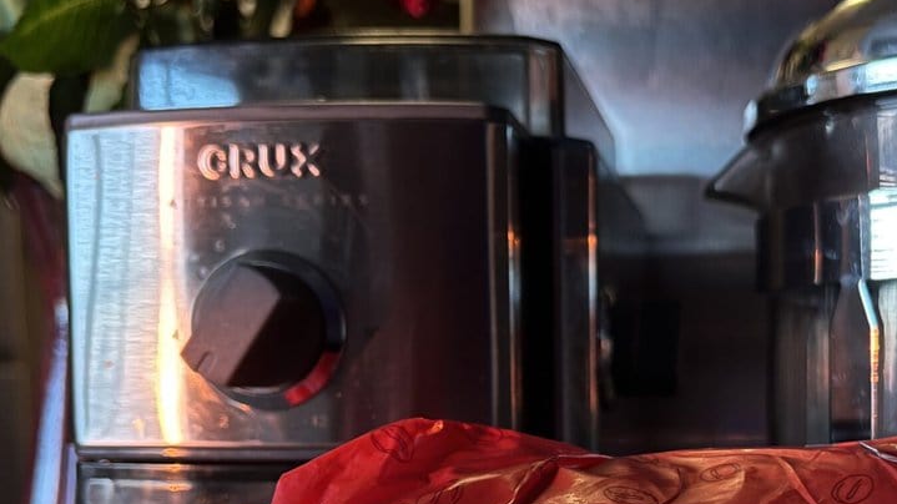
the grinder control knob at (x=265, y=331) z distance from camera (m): 0.404
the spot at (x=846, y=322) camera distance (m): 0.460
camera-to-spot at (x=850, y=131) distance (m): 0.444
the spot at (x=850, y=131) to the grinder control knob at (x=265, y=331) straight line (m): 0.160
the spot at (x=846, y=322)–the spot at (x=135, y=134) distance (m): 0.190
